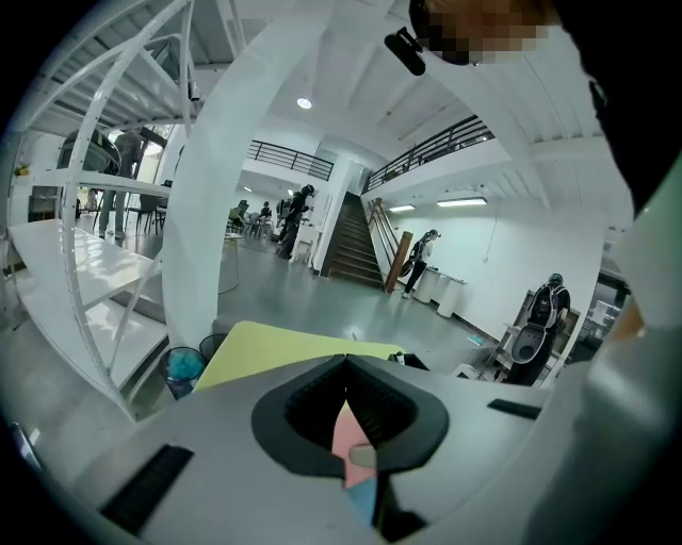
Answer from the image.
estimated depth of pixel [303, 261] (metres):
3.2
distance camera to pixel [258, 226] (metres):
4.5
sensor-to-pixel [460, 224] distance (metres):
3.0
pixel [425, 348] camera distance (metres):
1.4
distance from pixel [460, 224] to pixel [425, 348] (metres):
2.9
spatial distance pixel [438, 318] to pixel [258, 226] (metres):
5.2
